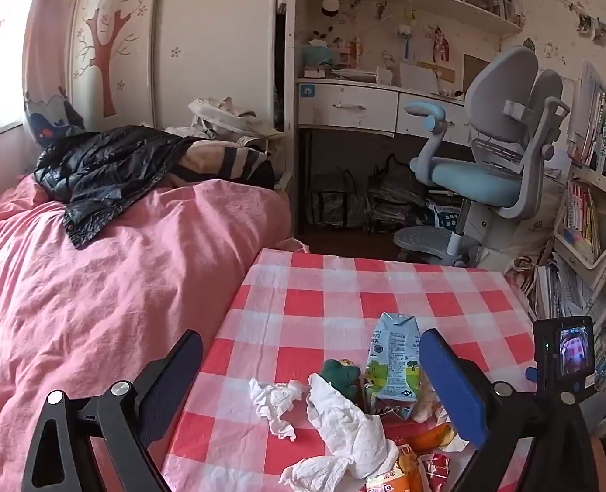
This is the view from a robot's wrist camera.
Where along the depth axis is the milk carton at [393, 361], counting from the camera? approximately 25.9 cm
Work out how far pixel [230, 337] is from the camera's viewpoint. approximately 32.1 cm
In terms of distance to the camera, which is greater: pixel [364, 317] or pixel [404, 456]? pixel [364, 317]
